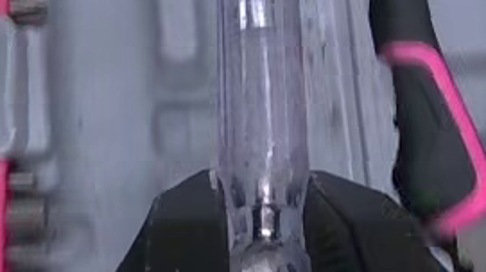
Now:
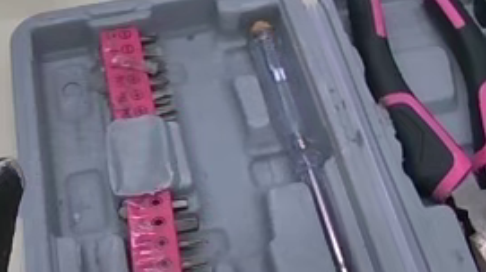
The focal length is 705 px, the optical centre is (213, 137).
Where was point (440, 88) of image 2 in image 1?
[480, 34]
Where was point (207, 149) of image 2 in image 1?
[87, 81]
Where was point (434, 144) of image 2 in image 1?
[452, 149]
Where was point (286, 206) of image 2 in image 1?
hidden
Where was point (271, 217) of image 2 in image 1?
hidden
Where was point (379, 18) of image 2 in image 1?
out of view
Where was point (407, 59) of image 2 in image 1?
out of view
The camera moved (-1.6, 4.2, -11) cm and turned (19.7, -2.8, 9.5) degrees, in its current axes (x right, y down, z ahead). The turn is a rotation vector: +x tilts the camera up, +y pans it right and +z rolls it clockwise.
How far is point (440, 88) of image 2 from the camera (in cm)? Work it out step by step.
Same point in image 1: (480, 34)
Lens distortion: small
With the camera's turn undone = (480, 34) rotated by (-19.7, 2.8, -9.5) degrees = (519, 231)
Disparity in y = 231 - 88 = 143 px
Pixels from centre = 231 - 137 = 94 px
Depth = (focal length * move down - pixels from centre * move ahead) / disparity = (705 * 4.2 - 94 * (-11)) / 143 = (2961 - (-1034)) / 143 = 3995 / 143 = 27.9 cm
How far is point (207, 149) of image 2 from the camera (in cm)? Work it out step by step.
Same point in image 1: (87, 81)
Lens distortion: small
With the camera's turn undone = (87, 81) rotated by (-19.7, 2.8, -9.5) degrees = (131, 346)
Disparity in y = 346 - 149 = 197 px
Pixels from centre = 346 - 137 = 209 px
Depth = (focal length * move down - pixels from centre * move ahead) / disparity = (705 * 4.2 - 209 * (-11)) / 197 = (2961 - (-2299)) / 197 = 5260 / 197 = 26.7 cm
